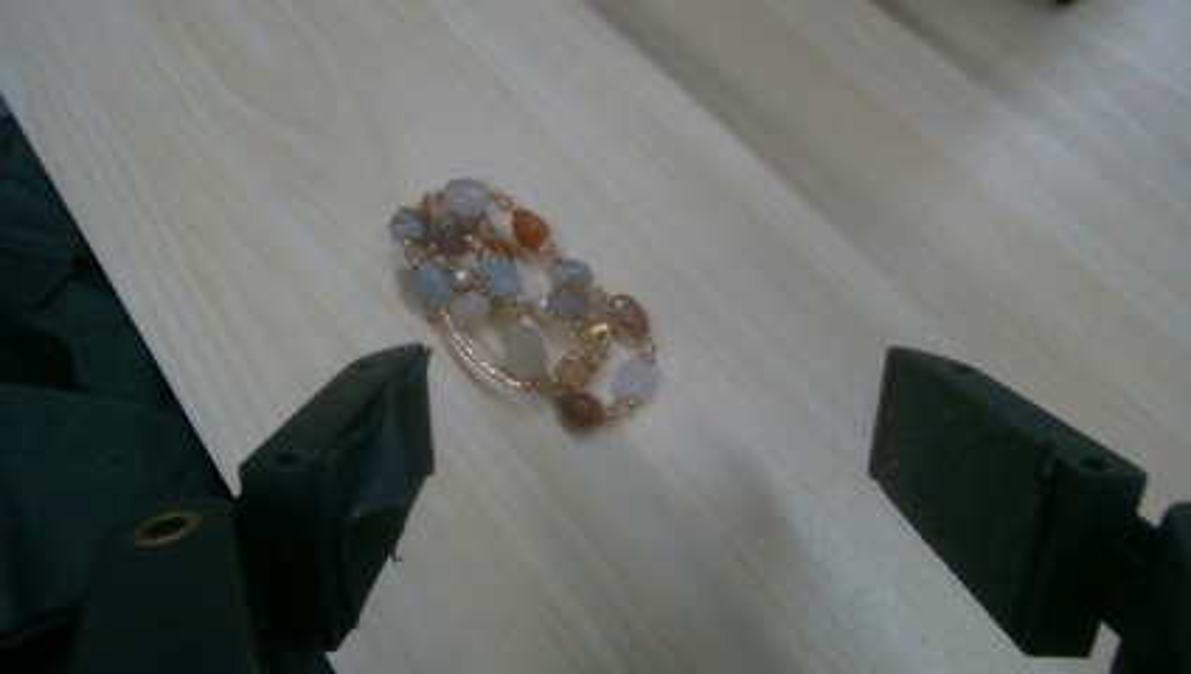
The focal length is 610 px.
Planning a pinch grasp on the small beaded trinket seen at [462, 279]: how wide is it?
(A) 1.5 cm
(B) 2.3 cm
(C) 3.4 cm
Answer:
C
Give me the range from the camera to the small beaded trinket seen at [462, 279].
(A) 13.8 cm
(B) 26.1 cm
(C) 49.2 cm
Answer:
A
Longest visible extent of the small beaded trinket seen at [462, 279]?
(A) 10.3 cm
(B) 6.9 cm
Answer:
B
